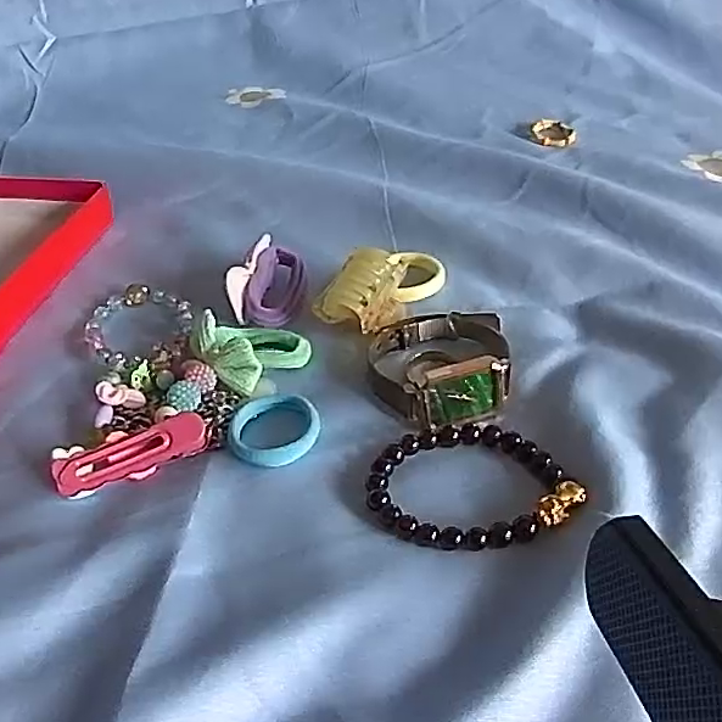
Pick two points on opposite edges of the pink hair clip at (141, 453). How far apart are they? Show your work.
Actual span ≈ 5.9 cm
Endpoints: (54, 483), (207, 431)
Span in pixels = √((207 - 54)² + (483 - 431)²) = 162 px
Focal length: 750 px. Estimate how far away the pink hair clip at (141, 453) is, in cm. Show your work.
Distance = focal length · actual span / span in pixels = 750 · 5.9 / 162 = 27.3 cm
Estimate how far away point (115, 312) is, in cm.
36.7
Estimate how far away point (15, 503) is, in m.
0.256
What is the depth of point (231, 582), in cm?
21.6
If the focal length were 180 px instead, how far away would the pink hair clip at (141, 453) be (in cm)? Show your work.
Distance = focal length · actual span / span in pixels = 180 · 5.9 / 162 = 6.6 cm
